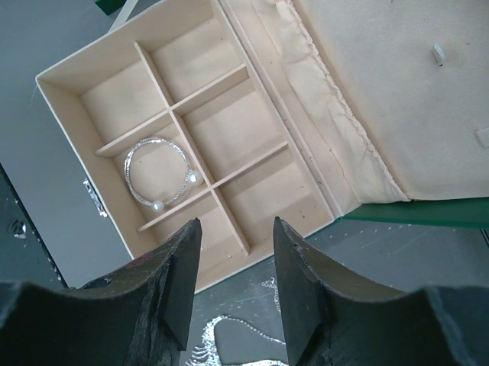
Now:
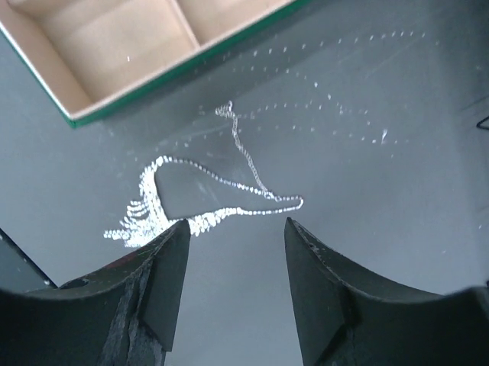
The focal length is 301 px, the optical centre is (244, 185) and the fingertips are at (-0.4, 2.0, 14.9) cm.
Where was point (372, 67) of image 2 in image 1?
[393, 250]
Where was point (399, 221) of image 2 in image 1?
out of view
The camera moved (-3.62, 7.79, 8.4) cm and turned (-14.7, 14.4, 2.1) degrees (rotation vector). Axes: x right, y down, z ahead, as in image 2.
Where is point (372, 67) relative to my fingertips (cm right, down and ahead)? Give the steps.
Same point in image 1: (393, 250)
Lens distortion: small
With the camera's turn undone = (393, 250) rotated by (14.7, -14.4, -2.1) degrees = (306, 166)
Shift in y = 166 - 67 = 99 px
Pixels from centre = 166 - 185 = -19 px
Depth = (focal length * move down - pixels from centre * move ahead) / shift = (301 * 7.79 - (-19) * 8.4) / 99 = (2344.79 - (-159.6)) / 99 = 2504.39 / 99 = 25.3 cm
Right of the camera ~ 10.9 cm
Down from the camera ~ -10.1 cm
From the fingertips = (right, down, depth) - fingertips = (10.9, -10.1, 25.3) - (-0.4, 2.0, 14.9) = (11.3, -12.1, 10.4) cm
Is that point where the fingertips would close? no
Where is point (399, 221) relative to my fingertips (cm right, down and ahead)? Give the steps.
Same point in image 1: out of view, so can't triangulate
Estimated depth ~ 30.0 cm
Right of the camera ~ 15.6 cm
Down from the camera ~ 3.6 cm
From the fingertips = (right, down, depth) - fingertips = (15.6, 3.6, 30.0) - (-0.4, 2.0, 14.9) = (16.0, 1.6, 15.1) cm
Is that point where the fingertips would close? no
